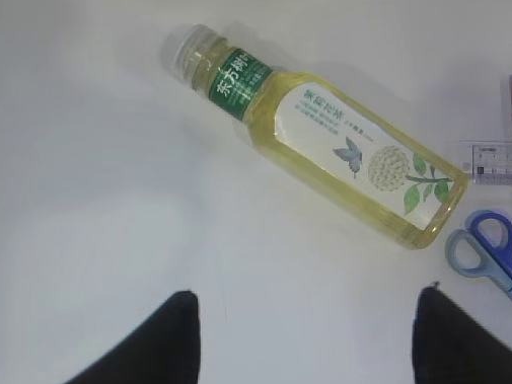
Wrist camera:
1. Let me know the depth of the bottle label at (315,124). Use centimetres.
around 31.0 cm
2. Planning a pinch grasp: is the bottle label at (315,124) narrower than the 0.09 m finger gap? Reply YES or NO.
YES
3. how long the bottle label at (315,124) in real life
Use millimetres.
around 118 mm
